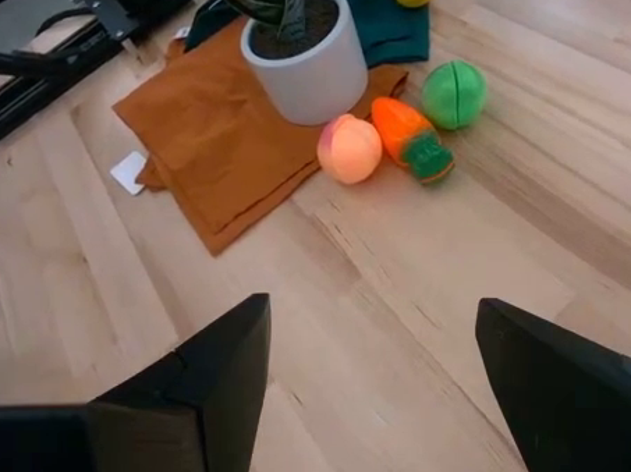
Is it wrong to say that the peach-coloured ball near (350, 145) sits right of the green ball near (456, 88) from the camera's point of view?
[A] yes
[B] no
A
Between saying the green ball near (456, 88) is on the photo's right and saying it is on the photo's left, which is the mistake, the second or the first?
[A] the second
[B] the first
A
